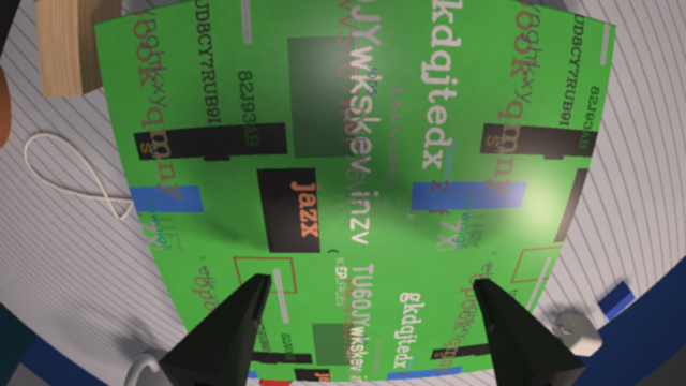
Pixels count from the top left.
please estimate depth for the block at pixel (71, 44)
[cm] Format: JSON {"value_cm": 11.1}
closer to camera: the box at pixel (356, 166) or the charger at pixel (577, 333)? Format: JSON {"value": "box"}
For this photo, is point (222, 188) or point (429, 8) closer to the camera? Format: JSON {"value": "point (429, 8)"}
is the camera less than 9 cm away from point (262, 193)
Format: JSON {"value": false}
How far is it from point (297, 208) over to the charger at pixel (577, 333)? [cm] Format: JSON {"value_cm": 26.5}
Estimate how far from the lens point (659, 6) is. [cm] Format: JSON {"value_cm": 12.7}
please estimate depth for point (68, 351)
[cm] Format: JSON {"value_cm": 31.1}
I need to know: is point (297, 208) over 10 cm from the camera? Format: JSON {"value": true}
